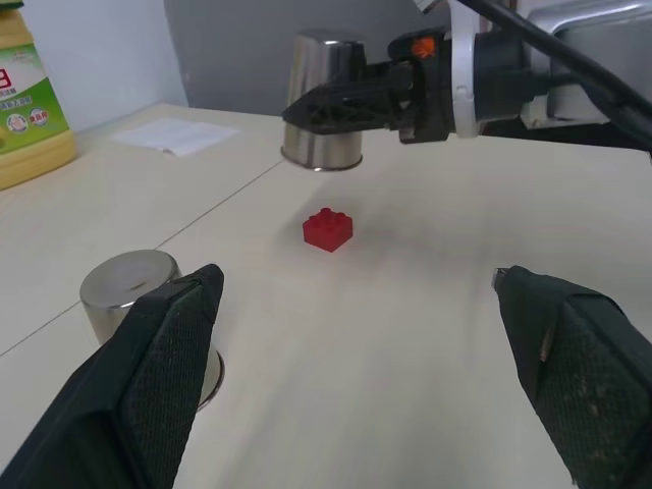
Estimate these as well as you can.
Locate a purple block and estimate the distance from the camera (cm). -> not in the image
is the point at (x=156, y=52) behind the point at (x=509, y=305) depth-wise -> yep
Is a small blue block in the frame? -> nope
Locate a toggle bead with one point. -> not in the image
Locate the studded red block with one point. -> (x=328, y=229)
